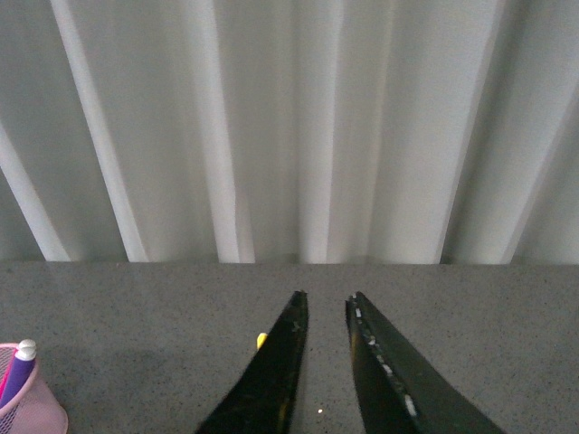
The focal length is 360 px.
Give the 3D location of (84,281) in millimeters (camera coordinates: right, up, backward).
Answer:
(-326, -96, -567)

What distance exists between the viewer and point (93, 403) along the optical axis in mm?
391

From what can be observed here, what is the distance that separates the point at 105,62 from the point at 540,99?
0.550 m

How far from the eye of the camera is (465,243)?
616 millimetres

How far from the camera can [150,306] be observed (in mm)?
519

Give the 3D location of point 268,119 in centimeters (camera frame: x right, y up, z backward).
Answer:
(-3.1, 14.3, -50.8)

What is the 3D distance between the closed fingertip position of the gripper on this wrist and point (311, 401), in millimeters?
339

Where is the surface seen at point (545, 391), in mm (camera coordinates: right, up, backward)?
(285, -191, -398)

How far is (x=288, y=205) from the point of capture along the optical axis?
59.0 cm

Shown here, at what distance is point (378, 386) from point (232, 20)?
444mm

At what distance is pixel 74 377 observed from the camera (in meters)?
0.419

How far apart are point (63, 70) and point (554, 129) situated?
655 mm

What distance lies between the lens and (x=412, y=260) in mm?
616

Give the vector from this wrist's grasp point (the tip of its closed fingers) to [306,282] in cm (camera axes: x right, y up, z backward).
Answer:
(1.8, -7.3, -46.6)

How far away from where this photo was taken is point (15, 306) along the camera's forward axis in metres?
0.523

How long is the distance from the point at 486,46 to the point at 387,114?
139 mm

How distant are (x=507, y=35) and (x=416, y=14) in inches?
5.01

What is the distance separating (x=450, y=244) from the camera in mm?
633

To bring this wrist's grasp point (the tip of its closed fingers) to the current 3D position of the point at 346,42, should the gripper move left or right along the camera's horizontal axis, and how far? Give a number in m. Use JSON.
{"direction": "right", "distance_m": 0.059}

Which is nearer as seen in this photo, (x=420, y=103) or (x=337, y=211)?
(x=420, y=103)

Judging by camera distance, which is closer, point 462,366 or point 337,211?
point 462,366

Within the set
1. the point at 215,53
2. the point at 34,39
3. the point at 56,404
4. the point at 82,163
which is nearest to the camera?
the point at 56,404

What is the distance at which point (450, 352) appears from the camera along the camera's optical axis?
446mm

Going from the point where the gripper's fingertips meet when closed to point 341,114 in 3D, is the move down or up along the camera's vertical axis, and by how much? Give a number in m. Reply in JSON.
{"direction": "up", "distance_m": 0.163}

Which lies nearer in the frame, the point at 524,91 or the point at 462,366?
the point at 462,366

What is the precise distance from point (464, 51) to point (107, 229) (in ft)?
2.021

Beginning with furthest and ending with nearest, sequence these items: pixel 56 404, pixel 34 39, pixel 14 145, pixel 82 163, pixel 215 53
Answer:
pixel 82 163
pixel 14 145
pixel 34 39
pixel 215 53
pixel 56 404
